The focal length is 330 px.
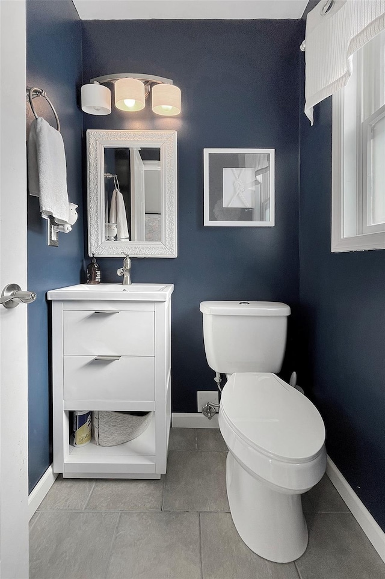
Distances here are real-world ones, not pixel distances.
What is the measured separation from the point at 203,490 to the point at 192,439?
0.41 m

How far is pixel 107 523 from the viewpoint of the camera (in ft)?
4.02

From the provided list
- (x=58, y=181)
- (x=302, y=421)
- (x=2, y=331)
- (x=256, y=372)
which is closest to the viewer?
(x=2, y=331)

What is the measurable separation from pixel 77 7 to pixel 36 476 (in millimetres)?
2309

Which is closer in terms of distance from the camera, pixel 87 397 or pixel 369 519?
pixel 369 519

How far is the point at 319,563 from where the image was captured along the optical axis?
1.07 meters

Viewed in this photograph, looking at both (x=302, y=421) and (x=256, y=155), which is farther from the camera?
(x=256, y=155)

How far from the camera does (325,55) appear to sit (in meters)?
1.32

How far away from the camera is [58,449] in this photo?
1.44 metres

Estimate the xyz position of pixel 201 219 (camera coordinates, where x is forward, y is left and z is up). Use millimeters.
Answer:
(1913, -54, 408)

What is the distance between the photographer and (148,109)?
1883 mm

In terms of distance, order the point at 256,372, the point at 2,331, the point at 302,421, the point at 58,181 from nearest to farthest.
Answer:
the point at 2,331, the point at 302,421, the point at 58,181, the point at 256,372

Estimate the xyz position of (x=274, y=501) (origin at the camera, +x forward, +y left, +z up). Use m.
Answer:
(1.12, -0.28, -0.72)

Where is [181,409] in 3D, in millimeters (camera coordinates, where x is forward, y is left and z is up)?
(1968, 63, -718)

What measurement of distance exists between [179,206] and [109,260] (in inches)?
20.4

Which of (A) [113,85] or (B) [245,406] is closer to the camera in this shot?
(B) [245,406]

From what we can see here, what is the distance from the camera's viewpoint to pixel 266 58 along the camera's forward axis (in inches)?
73.7

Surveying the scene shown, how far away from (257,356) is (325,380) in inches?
13.2

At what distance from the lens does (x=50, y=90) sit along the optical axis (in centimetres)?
148

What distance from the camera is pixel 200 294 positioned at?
1.93 m

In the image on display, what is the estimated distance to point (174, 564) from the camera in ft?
3.49

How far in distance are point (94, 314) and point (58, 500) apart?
770 millimetres

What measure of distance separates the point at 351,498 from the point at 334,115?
156 cm
